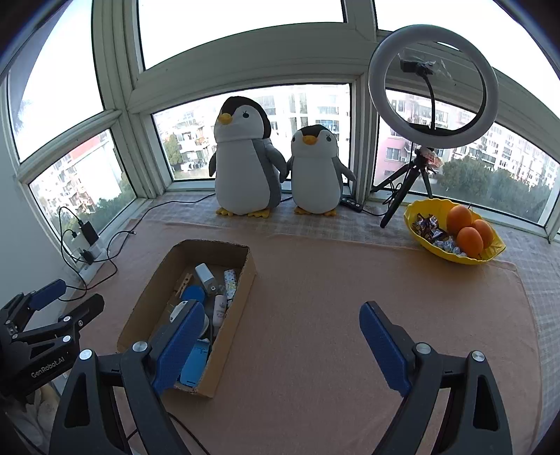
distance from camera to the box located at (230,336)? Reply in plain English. Maybe 0.303 meters.
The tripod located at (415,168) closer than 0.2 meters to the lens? No.
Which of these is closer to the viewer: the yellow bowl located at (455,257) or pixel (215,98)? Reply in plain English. The yellow bowl located at (455,257) is closer to the camera.
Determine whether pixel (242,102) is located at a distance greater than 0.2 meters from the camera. Yes.
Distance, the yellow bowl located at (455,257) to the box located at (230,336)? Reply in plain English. I'd say 0.433 meters.
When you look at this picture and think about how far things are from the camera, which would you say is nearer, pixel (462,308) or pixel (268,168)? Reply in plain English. Pixel (462,308) is closest.
